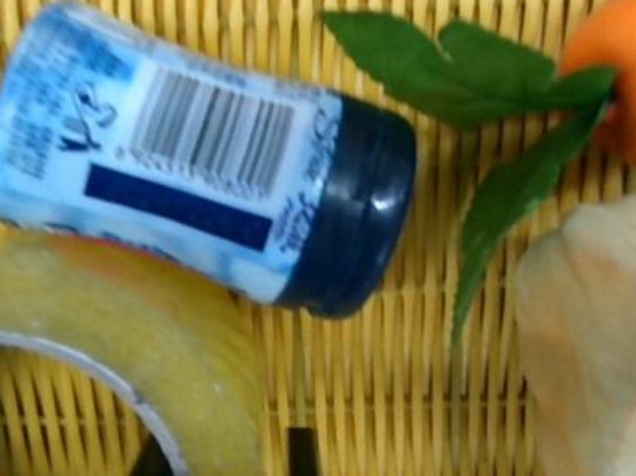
Give the depth of point <89, 455> relative to the camera. A rough figure will do.
Answer: around 177 mm
distance from camera to point <470, 452>? A rough figure will do.
Answer: around 182 mm
distance point <176, 102> and point <99, 457>
A rough figure will do.
Answer: around 116 mm
How much is the distance from point <89, 455> to point <470, 452>? A rough figure will do.
Answer: around 111 mm
point <498, 468> further than 100 mm from cam
Return a boolean.
Answer: true
What's the distance between point <498, 468> and point <282, 196>? A rough figure will do.
Answer: around 118 mm
Pick the farther one: point <99, 457> or point <282, 196>.
Answer: point <99, 457>
